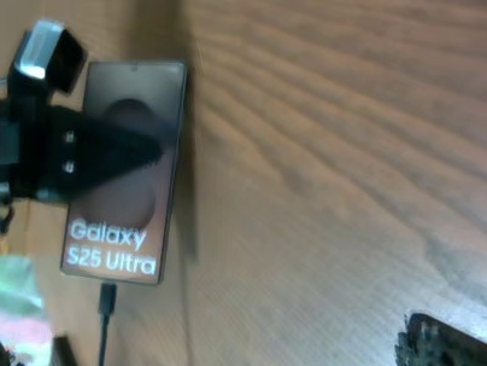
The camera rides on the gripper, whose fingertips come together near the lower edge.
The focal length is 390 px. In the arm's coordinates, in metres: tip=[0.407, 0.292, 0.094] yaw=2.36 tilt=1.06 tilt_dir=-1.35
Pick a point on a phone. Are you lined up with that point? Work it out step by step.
Phone: at (116, 233)
Where the gripper would land if lowered straight down: (409, 315)
Error right in the image ~ -0.183 m
Error up in the image ~ 0.033 m
Image right, in the arm's axes = (cos(yaw), sin(yaw)) = (cos(2.36), sin(2.36)) = (-0.710, 0.704)
Image up, in the arm's axes = (-sin(yaw), cos(yaw)) = (-0.704, -0.710)
Move = error right * image right + error up * image up = -0.183 * (-0.710, 0.704) + 0.033 * (-0.704, -0.710) = (0.107, -0.152) m
New position = tip + move = (0.407, 0.292) + (0.107, -0.152) = (0.514, 0.140) m
Length of the move = sqrt(0.107**2 + (-0.152)**2) = 0.186 m
Lined up (within 0.02 m)? 0.186 >= 0.02, so no
